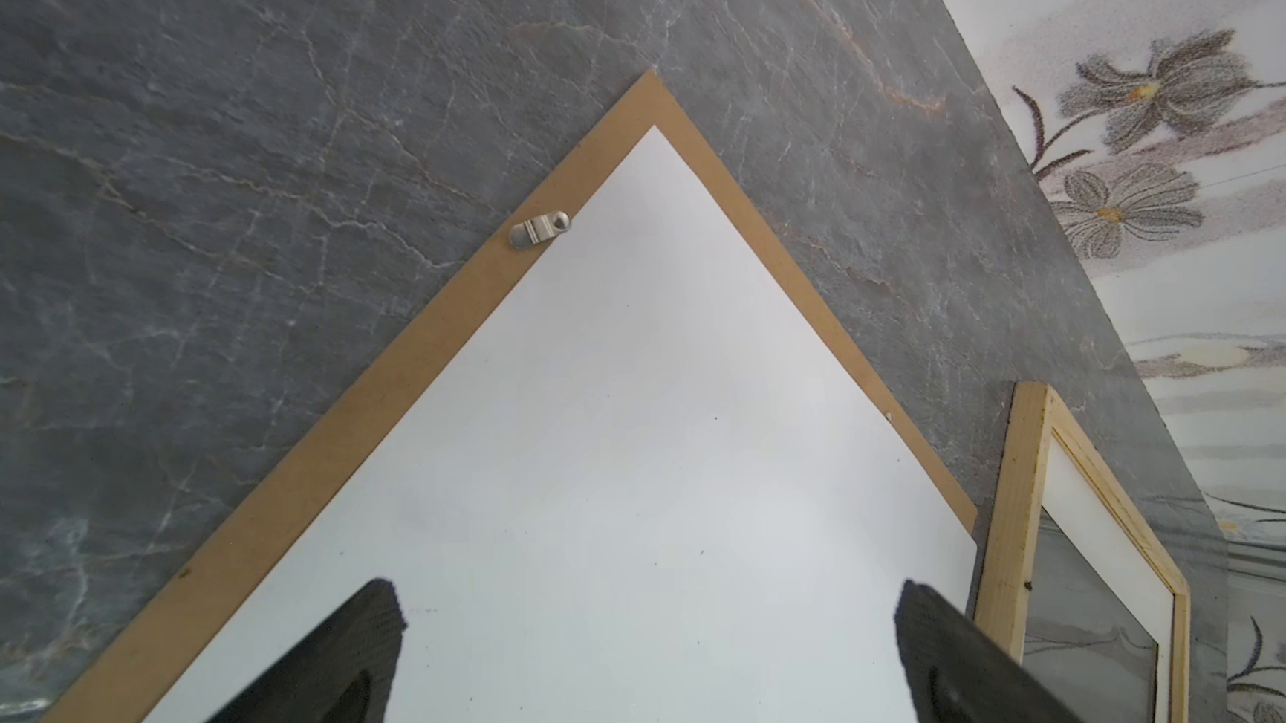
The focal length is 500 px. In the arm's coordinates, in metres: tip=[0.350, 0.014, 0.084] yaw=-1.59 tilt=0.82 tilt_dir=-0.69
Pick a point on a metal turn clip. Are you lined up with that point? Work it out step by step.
Metal turn clip: pixel (543, 227)
Spot straight below the gripper: (515, 526)
Offset right in the picture ~ 0.005 m
Offset up in the picture ~ 0.090 m
Picture right, in the arm's axes = (cos(yaw), sin(yaw)) = (cos(-1.59), sin(-1.59)) = (-0.019, -1.000)
Picture up, in the arm's axes = (-sin(yaw), cos(yaw)) = (1.000, -0.019)
Move = offset right * picture right + offset up * picture up = 0.005 * (-0.019, -1.000) + 0.090 * (1.000, -0.019) = (0.090, -0.007) m
Target = tip + move = (0.350, 0.014) + (0.090, -0.007) = (0.440, 0.007) m
Distance to move = sqrt(0.090**2 + (-0.007)**2) = 0.090 m
Lined up (within 0.02 m)? 0.090 >= 0.02, so no
